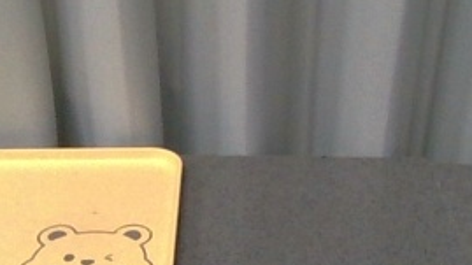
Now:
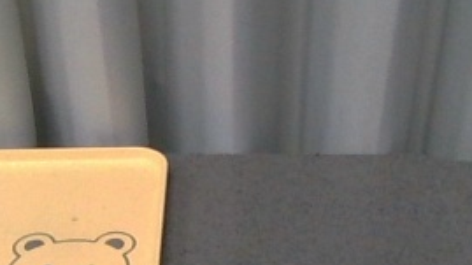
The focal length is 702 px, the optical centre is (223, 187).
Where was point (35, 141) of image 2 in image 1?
[57, 141]
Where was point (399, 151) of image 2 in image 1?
[401, 155]
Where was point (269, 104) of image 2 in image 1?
[278, 108]
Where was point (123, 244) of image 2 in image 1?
[140, 236]
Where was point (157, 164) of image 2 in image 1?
[171, 163]
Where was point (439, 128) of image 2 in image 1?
[440, 133]
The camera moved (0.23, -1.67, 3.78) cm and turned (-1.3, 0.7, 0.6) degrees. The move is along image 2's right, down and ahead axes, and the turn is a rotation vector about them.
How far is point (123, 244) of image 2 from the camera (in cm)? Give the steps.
Match in image 1: (140, 236)
Lens distortion: small
With the camera's turn undone = (140, 236) rotated by (1.3, -0.7, -0.6) degrees = (132, 221)
Parallax in y = 221 - 244 = -23 px
Pixels from centre = 221 - 187 = 34 px
Depth = (focal length * move down - pixels from centre * move ahead) / parallax = (702 * (-1.67) - 34 * 3.78) / (-23) = (-1172.34 - 128.52) / (-23) = -1300.86 / (-23) = 56.6 cm
